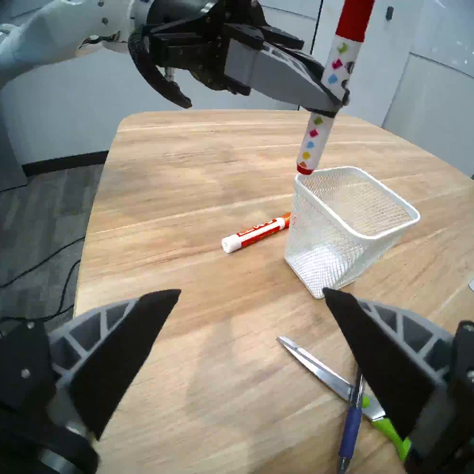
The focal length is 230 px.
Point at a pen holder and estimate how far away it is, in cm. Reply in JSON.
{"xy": [333, 221], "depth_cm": 18.0}
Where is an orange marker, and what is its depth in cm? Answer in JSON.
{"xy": [238, 241], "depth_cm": 27.8}
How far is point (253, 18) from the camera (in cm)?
15.3
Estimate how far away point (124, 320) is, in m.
0.08
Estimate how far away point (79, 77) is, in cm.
133.1
